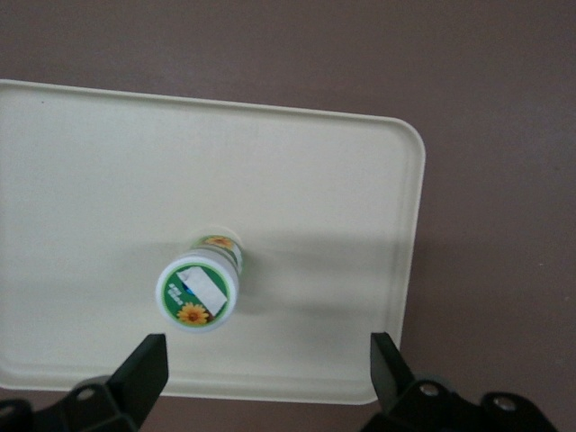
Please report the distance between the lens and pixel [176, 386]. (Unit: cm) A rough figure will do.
Pixel [176, 386] sits about 33 cm away.
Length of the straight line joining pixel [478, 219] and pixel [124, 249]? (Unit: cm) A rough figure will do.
That's roughly 33 cm.
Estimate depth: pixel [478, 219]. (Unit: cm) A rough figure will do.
About 33 cm from the camera.
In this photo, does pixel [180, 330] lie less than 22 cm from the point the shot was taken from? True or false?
False.
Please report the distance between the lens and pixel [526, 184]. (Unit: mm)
324 mm, roughly.
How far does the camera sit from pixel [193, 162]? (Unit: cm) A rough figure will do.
Pixel [193, 162] sits about 30 cm away.
